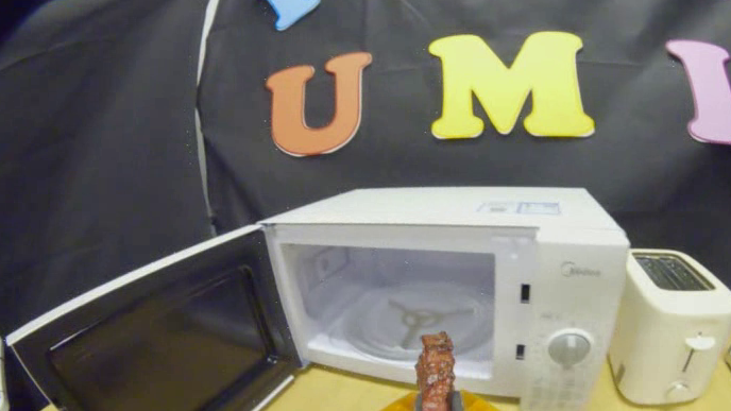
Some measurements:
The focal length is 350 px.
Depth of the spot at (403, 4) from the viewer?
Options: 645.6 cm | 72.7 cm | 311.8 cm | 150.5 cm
72.7 cm
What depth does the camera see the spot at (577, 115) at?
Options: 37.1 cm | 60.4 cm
60.4 cm
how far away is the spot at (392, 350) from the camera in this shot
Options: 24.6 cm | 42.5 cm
42.5 cm
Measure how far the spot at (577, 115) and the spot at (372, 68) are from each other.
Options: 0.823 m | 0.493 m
0.493 m
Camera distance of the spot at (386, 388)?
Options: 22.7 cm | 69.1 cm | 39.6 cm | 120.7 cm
39.6 cm
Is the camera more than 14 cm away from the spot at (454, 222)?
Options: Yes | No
Yes
